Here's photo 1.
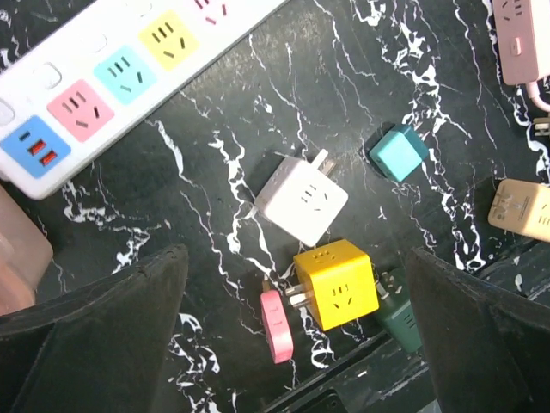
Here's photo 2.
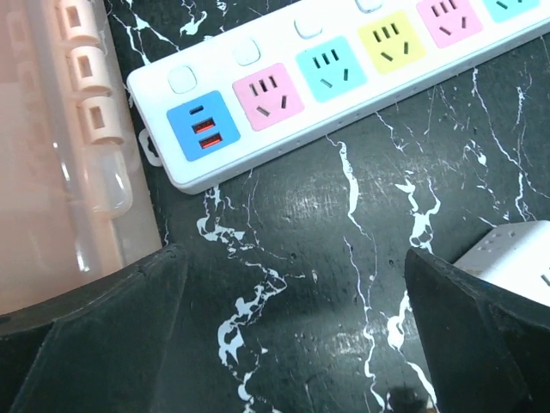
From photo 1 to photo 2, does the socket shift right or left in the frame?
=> right
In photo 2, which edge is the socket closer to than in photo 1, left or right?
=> right
